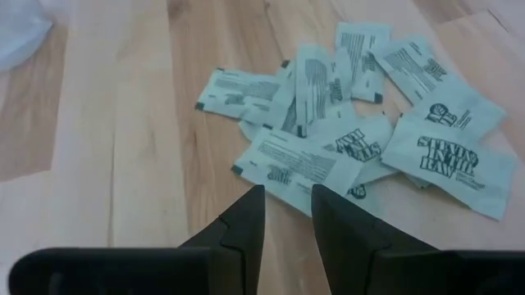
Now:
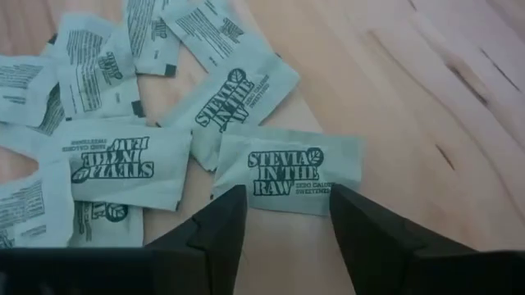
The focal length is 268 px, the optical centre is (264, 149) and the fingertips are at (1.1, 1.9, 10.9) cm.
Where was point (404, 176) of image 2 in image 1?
out of view
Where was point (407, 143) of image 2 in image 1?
out of view
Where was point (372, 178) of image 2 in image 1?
out of view
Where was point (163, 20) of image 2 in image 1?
[373, 56]
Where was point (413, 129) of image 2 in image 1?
out of view
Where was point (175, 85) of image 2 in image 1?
[382, 111]
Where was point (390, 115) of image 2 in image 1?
out of view
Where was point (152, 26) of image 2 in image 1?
[363, 60]
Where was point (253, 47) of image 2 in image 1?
[455, 86]
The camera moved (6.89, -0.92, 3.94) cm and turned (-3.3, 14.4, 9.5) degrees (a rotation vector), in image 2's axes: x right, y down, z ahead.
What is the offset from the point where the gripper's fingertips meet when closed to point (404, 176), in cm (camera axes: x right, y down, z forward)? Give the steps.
In image 1: out of view, so can't triangulate
Estimated depth: about 12.2 cm
Right of the camera = (x - centre x) * depth / focal length = (404 - 264) * 12.2 / 268 = 6.4 cm
Down from the camera = (y - centre y) * depth / focal length = (176 - 149) * 12.2 / 268 = 1.2 cm
Offset = (right, down, depth) - fingertips = (6.4, 1.2, 12.2) - (1.1, 1.9, 10.9) = (5.3, -0.7, 1.3) cm
Between the fingers? no
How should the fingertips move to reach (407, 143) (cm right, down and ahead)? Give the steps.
In image 1: out of view, so can't triangulate
Estimated depth: about 12.7 cm
Right of the camera = (x - centre x) * depth / focal length = (407 - 264) * 12.7 / 268 = 6.8 cm
Down from the camera = (y - centre y) * depth / focal length = (143 - 149) * 12.7 / 268 = -0.3 cm
Offset = (right, down, depth) - fingertips = (6.8, -0.3, 12.7) - (1.1, 1.9, 10.9) = (5.7, -2.2, 1.8) cm
Between the fingers? no
